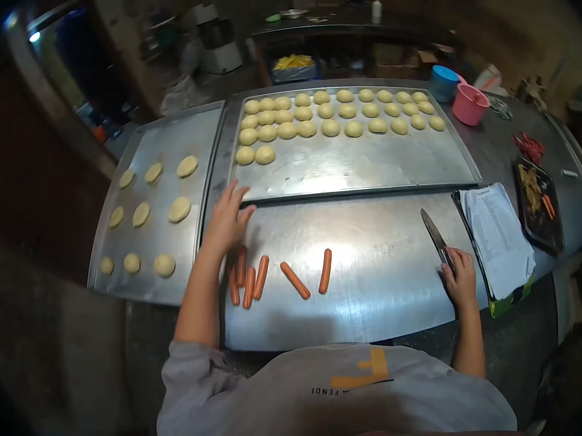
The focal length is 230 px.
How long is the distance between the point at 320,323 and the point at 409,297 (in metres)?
0.191

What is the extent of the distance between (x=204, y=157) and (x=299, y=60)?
1.451 m

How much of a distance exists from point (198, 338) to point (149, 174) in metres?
0.582

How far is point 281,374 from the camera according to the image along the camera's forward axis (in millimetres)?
231

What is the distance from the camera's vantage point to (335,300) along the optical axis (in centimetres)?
42.5

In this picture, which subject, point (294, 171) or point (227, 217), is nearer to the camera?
point (227, 217)

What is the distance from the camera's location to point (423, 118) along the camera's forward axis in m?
0.588

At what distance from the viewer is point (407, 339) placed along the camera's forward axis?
109.5cm

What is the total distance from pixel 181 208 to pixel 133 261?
0.686ft

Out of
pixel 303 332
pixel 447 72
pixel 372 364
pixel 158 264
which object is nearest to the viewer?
pixel 372 364

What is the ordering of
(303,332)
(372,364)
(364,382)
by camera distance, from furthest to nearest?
(303,332)
(372,364)
(364,382)

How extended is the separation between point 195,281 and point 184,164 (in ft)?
1.367

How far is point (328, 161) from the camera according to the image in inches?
22.75

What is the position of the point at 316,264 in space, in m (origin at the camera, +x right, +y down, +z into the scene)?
(0.052, 0.098, 0.458)

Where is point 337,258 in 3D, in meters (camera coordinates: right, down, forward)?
(0.098, 0.086, 0.460)

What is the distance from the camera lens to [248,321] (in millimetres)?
427

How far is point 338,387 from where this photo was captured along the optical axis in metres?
0.201

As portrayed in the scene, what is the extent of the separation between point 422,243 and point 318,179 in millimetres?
298

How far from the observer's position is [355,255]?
0.459 m

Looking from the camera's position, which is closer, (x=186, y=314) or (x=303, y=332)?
(x=186, y=314)

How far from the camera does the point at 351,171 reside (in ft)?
1.810

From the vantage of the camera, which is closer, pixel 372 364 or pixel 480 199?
pixel 372 364

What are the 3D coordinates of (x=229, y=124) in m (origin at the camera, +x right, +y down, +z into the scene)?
(-0.230, -0.344, 0.755)
